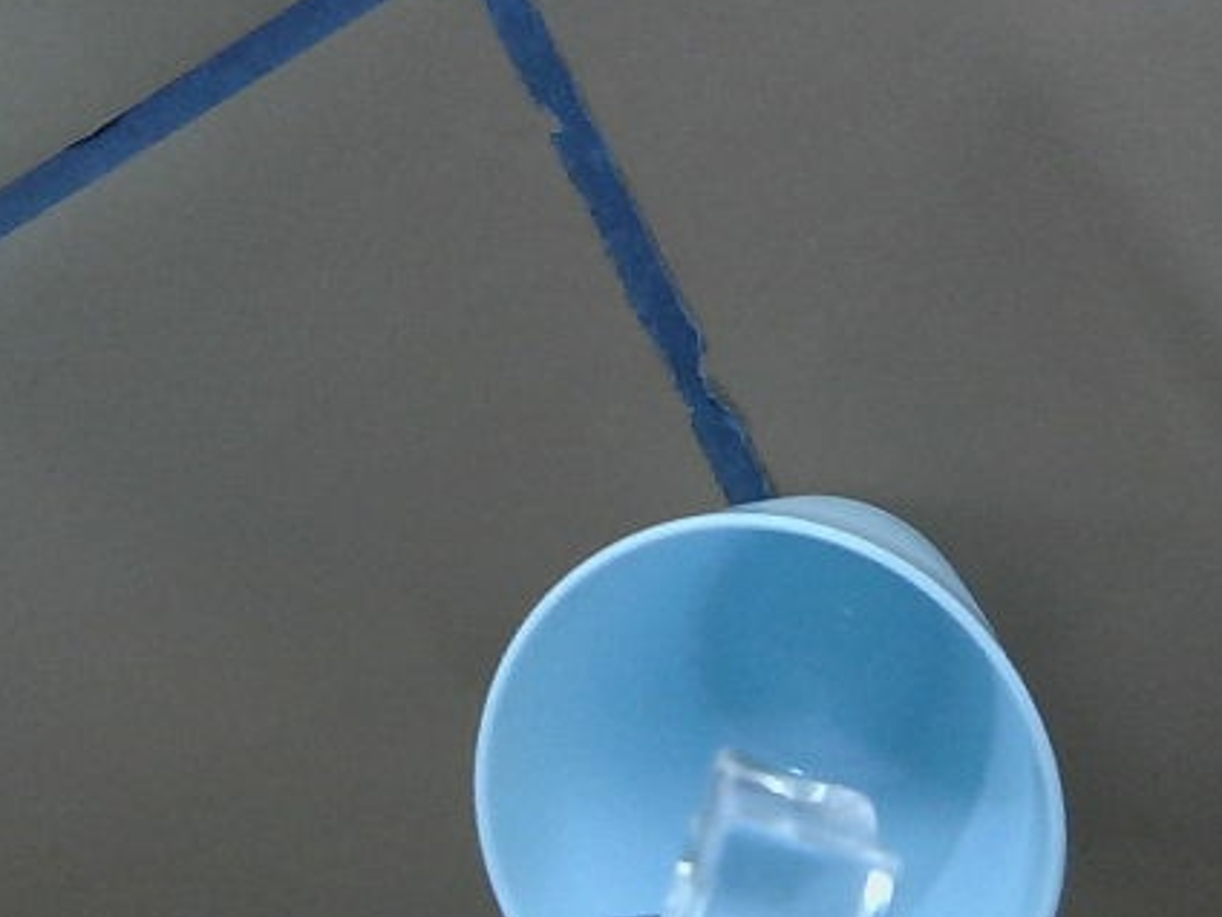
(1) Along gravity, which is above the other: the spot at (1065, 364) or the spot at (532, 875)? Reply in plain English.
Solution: The spot at (532, 875) is higher.
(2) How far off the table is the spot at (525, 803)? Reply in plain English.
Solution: Its height is 73 mm.
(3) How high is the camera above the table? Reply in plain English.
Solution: The camera is at 254 mm.
